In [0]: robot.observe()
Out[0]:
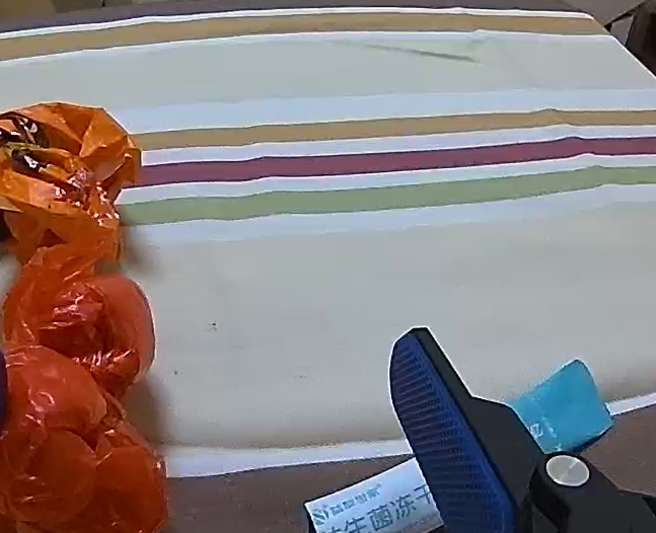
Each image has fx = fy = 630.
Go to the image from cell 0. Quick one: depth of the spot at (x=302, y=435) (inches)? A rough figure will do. That's 6 inches.
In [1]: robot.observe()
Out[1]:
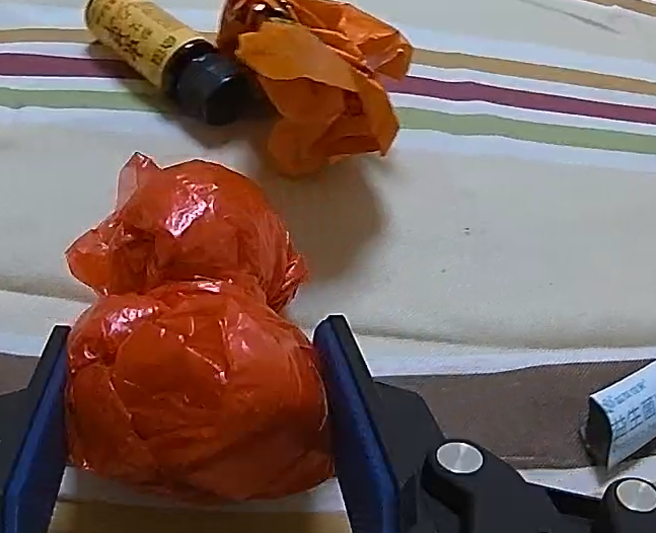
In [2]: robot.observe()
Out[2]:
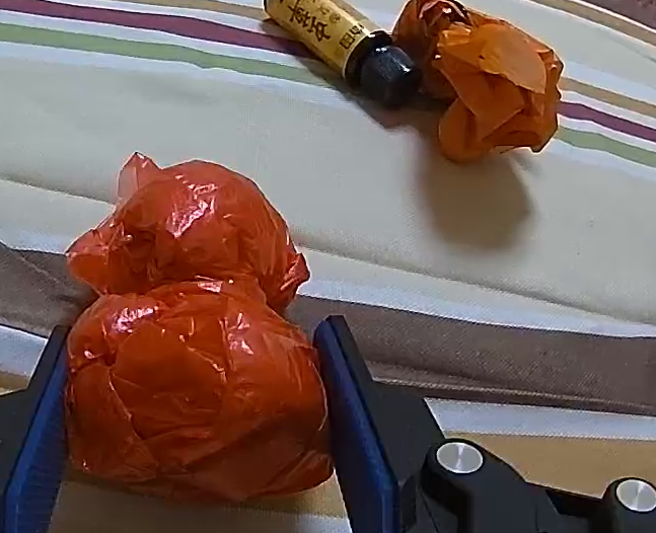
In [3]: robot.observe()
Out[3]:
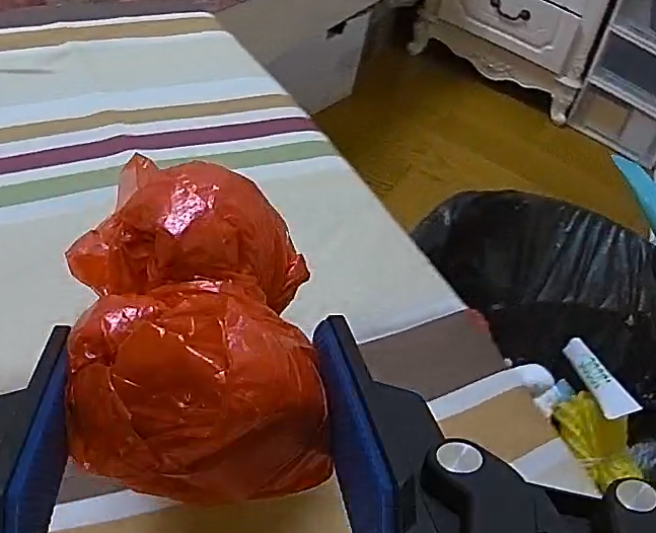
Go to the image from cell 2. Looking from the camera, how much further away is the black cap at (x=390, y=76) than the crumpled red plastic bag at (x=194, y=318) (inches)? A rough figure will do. My estimate is 4 inches.
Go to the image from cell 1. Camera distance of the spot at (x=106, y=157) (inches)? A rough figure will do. Roughly 7 inches from the viewpoint.
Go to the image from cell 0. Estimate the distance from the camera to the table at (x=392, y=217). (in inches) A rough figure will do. The depth is 9 inches.
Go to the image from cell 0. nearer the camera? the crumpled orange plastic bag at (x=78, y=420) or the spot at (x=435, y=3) The crumpled orange plastic bag at (x=78, y=420) is closer.
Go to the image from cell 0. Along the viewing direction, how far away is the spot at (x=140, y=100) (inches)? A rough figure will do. The spot at (x=140, y=100) sits about 10 inches away.
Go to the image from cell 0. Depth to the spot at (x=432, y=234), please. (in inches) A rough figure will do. Its depth is about 8 inches.
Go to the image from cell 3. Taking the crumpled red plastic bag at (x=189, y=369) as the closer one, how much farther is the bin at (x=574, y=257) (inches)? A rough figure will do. Something like 13 inches.
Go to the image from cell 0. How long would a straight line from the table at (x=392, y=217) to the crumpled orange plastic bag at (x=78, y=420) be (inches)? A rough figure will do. My estimate is 5 inches.
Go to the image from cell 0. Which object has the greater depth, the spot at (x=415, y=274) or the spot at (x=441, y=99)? The spot at (x=441, y=99).
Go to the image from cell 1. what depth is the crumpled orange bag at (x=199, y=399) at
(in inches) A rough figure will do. About 4 inches.
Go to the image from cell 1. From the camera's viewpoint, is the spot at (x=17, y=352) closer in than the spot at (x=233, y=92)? Yes.
